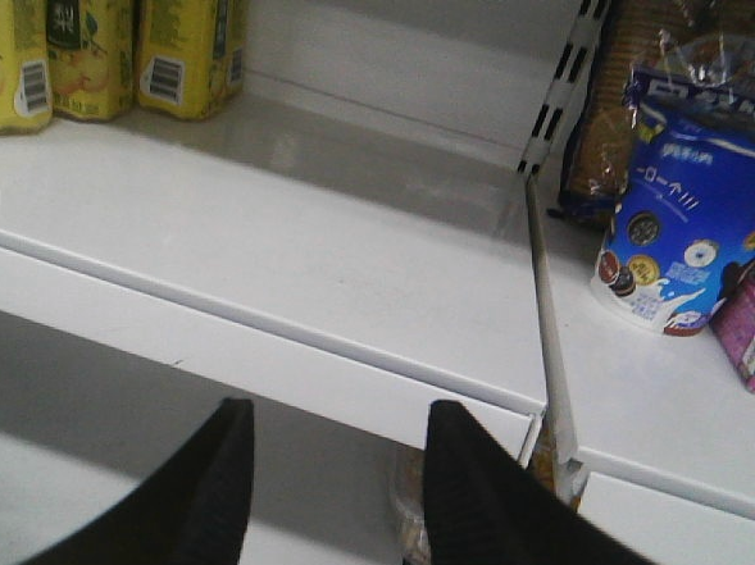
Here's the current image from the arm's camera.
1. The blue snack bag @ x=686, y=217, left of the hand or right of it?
right
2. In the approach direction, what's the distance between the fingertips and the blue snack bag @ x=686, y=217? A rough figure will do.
8 in
